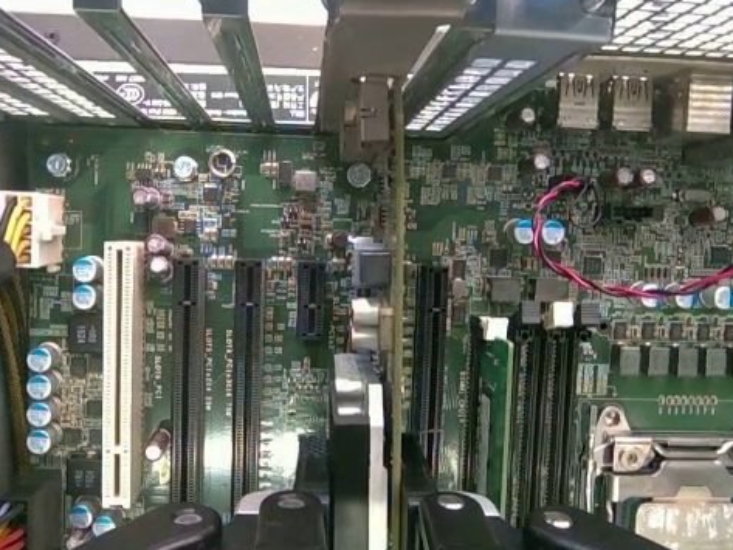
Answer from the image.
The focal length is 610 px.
Judge whether the CPU socket at column 684, row 482 lies more than 30 cm away from the camera. Answer: No.
Tell me how far into the scene the green motherboard at column 273, row 208 sits, measured from the camera. Report lengths in centimeters. Digits only. Answer: 20.7
How far apart, point to point, are the green motherboard at column 273, row 208 and the CPU socket at column 684, row 482? Report lengths in centimeters. Digits only. Answer: 17.4
Which is the far one, the spot at column 296, row 24 or the spot at column 583, row 161? Answer: spot at column 583, row 161
Which has more distance from the camera: the spot at column 149, row 335 or the spot at column 368, row 58? Answer: spot at column 149, row 335
The spot at column 597, row 481 or the spot at column 457, row 513: which one is nearer the camera? Answer: spot at column 457, row 513
Length of the straight line joining the spot at column 149, row 335 and the spot at column 457, row 513? Report lengths in centimeters. Digits only. Answer: 13.5
Could you estimate how far the spot at column 172, row 405 is from the camera? Report lengths in centimeters. Digits only. Answer: 20.5
